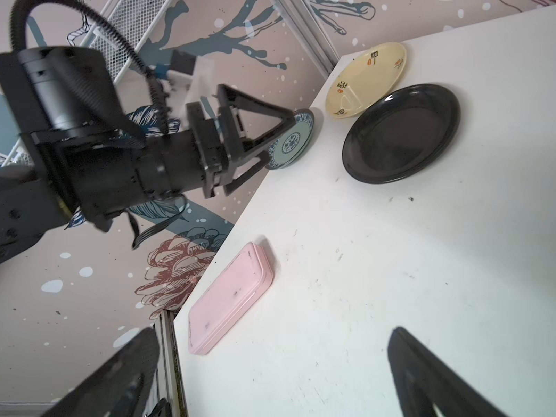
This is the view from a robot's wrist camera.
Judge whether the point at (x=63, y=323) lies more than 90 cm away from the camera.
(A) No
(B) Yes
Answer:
(A) No
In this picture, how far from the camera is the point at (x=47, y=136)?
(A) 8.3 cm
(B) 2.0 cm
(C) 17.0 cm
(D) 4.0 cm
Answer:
(C) 17.0 cm
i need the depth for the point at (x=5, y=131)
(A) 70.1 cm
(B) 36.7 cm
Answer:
(B) 36.7 cm
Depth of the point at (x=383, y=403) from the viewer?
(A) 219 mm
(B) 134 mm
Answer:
(A) 219 mm
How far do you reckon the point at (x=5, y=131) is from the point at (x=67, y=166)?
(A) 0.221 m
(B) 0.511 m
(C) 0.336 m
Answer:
(C) 0.336 m
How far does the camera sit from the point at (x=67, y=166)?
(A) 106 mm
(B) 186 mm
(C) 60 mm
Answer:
(B) 186 mm
